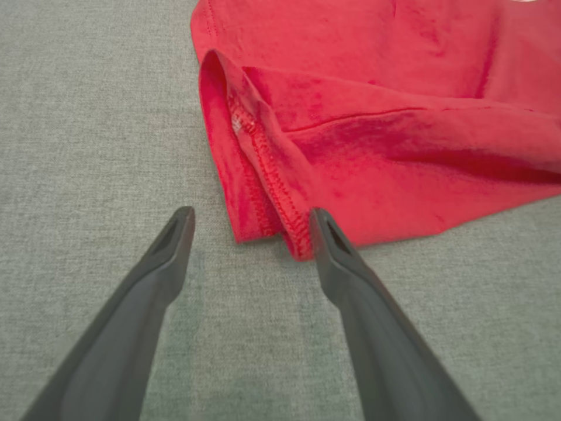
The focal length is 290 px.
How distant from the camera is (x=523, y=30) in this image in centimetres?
24.4

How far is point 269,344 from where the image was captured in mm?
119

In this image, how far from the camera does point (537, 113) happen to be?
160mm

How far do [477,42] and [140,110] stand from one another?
0.830 feet

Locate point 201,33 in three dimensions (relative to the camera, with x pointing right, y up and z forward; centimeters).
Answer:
(-5.3, 12.1, 18.4)

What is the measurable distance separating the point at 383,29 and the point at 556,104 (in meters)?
0.132

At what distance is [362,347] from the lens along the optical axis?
7.1 cm

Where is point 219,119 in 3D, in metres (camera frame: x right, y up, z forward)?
(-0.029, 0.044, 0.133)

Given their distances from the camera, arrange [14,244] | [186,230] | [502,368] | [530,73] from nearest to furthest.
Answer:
[186,230], [14,244], [502,368], [530,73]

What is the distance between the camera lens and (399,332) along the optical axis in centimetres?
6.7

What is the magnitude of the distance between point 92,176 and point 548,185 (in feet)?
0.820

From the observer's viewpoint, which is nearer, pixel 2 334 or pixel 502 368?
pixel 2 334

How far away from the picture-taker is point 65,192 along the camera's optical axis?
0.406ft

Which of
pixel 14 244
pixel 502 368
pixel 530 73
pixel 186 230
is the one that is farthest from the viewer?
pixel 530 73

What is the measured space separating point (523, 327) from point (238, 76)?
0.173 meters

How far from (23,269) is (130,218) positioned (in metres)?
0.049

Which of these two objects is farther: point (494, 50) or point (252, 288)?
point (494, 50)

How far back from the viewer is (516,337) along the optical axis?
141mm

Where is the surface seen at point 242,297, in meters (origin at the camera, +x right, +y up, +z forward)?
(-0.016, -0.037, 0.123)

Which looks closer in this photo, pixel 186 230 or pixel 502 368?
pixel 186 230

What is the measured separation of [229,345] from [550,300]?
15.5 centimetres

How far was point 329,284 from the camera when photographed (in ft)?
0.285

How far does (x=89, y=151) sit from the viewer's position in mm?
134
